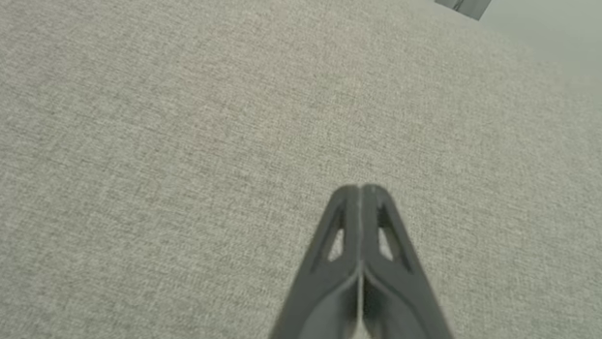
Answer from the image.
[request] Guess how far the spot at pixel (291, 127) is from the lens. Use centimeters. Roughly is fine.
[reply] 22 cm
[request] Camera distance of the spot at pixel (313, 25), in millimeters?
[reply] 293 mm
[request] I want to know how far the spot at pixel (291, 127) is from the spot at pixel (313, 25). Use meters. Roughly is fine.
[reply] 0.10 m
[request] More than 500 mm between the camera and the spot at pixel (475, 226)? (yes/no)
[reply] No
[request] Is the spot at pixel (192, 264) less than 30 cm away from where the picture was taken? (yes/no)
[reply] Yes
